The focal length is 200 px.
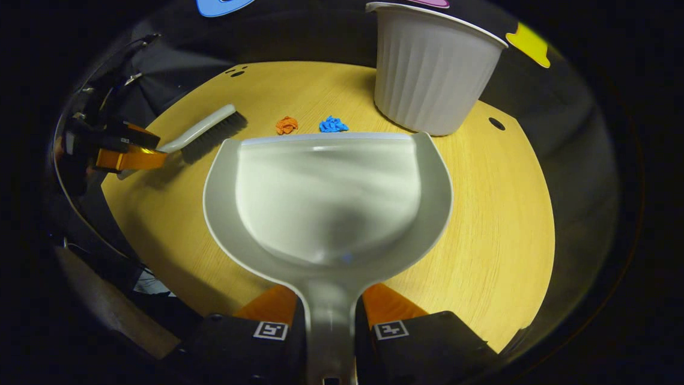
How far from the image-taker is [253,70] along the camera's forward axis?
1.583ft

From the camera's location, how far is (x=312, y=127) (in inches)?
11.63

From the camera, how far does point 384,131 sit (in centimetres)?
29.2

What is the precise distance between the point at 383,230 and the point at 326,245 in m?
0.053

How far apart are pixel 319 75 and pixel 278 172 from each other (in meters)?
0.404

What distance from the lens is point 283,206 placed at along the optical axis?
0.172 meters

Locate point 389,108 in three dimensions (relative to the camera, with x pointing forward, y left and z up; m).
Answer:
(0.284, -0.081, 0.157)

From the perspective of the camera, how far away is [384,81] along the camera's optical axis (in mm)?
252

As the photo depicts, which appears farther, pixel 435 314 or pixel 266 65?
pixel 266 65

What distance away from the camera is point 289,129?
0.933 feet

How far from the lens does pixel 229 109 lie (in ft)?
0.824

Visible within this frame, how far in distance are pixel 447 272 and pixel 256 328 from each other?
0.200 metres

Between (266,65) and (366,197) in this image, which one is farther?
(266,65)

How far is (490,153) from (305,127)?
0.343 m

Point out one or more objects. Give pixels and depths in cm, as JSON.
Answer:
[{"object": "dustpan", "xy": [328, 199], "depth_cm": 17.7}, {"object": "broom", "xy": [205, 130], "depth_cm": 23.3}, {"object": "bin", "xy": [433, 69], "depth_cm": 17.7}]

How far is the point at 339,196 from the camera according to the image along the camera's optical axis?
0.177 m

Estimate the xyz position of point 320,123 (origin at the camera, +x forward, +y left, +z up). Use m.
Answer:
(0.284, 0.032, 0.123)

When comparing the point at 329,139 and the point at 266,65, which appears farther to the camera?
the point at 266,65
